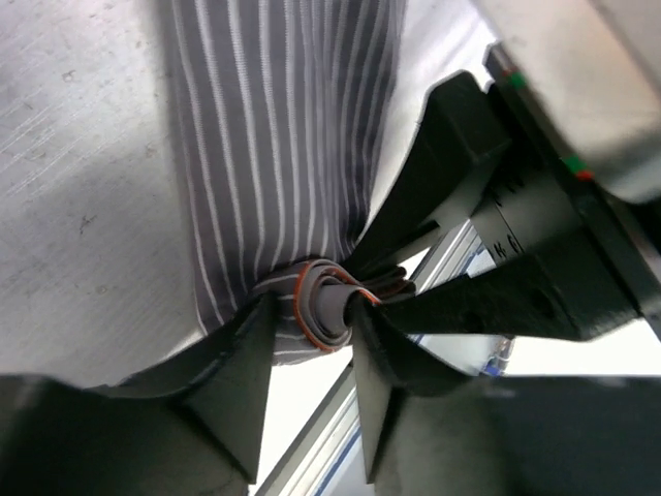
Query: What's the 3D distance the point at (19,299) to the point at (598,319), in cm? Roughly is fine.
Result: 13 cm
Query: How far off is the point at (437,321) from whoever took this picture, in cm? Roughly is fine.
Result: 13 cm
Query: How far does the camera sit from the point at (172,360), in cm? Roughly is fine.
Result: 9 cm
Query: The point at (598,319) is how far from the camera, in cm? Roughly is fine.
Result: 8 cm
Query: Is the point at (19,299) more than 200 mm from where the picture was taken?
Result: no
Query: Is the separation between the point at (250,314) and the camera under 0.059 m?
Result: no
